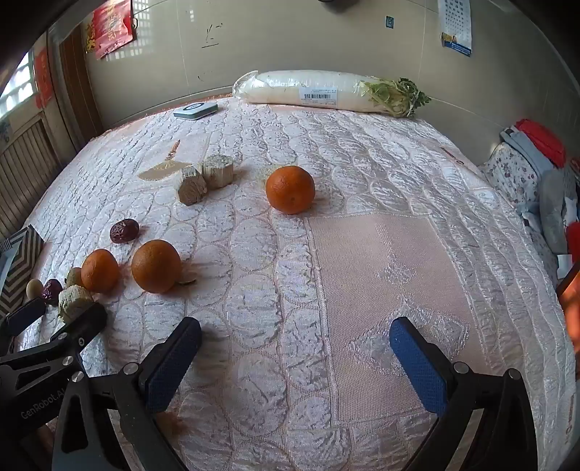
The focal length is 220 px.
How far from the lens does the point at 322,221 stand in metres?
0.154

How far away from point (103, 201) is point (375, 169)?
300mm

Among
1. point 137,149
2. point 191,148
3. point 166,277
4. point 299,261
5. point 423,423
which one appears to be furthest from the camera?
point 137,149

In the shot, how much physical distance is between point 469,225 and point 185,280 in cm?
23.1

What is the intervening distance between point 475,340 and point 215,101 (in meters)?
0.559

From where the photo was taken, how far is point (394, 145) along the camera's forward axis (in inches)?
8.94

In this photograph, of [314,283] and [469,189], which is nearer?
[314,283]

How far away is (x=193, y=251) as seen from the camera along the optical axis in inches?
5.55

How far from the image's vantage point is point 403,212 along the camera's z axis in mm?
159

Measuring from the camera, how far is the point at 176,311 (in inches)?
4.52

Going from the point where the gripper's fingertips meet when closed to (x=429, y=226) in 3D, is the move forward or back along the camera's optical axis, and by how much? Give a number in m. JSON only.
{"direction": "forward", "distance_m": 0.021}

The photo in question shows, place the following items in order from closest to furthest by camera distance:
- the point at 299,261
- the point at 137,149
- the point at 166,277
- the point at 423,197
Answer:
the point at 166,277 → the point at 299,261 → the point at 423,197 → the point at 137,149

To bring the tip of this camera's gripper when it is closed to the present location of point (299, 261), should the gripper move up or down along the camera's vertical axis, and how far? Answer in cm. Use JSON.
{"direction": "up", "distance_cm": 3.4}

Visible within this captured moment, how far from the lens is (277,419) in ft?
0.272

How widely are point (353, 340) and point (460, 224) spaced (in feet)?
0.470

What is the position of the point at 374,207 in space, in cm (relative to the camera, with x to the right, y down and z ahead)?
(6.4, -3.9, 16.2)

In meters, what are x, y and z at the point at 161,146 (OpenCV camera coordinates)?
(-0.186, -0.158, 0.251)

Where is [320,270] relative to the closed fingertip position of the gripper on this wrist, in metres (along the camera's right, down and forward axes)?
(0.016, -0.029, 0.001)

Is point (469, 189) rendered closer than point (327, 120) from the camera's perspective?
Yes

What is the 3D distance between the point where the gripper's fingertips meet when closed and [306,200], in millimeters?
78

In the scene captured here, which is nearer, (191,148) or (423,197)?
(423,197)

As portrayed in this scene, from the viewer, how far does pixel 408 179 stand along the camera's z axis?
0.188 meters

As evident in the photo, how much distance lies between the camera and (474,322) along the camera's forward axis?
102 mm

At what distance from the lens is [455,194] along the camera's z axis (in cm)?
17.6

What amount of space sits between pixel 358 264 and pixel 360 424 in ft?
0.299

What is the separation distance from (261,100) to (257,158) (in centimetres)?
20.2

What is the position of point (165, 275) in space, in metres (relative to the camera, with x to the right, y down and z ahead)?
(-0.070, 0.010, 0.109)
